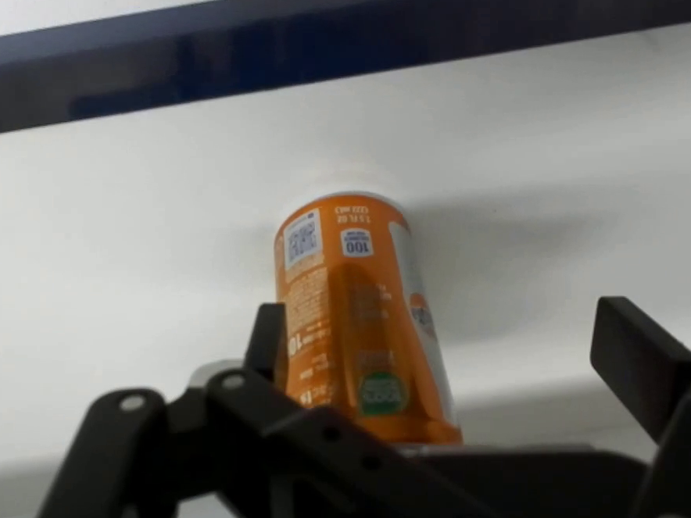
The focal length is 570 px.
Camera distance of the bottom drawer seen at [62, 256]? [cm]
22.6 centimetres

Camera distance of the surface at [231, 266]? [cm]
23.9 centimetres

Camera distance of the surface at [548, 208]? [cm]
23.5 centimetres

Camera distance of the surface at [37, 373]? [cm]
28.2 centimetres

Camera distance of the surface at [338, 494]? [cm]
8.3 centimetres

